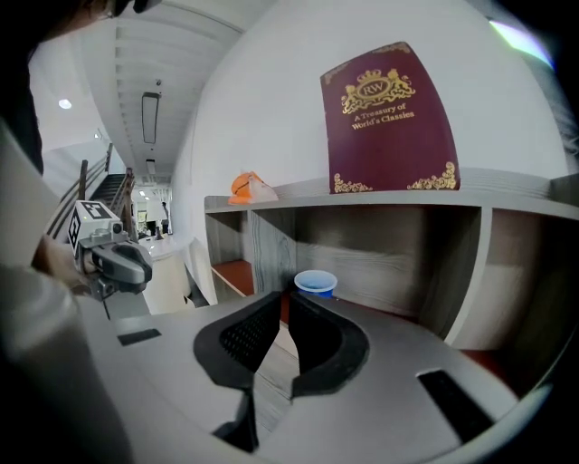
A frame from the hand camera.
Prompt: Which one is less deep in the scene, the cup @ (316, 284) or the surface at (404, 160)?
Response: the surface at (404, 160)

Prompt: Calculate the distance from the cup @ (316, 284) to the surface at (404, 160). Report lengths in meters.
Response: 0.245 m

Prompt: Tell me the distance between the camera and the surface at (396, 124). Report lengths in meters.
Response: 0.107 m

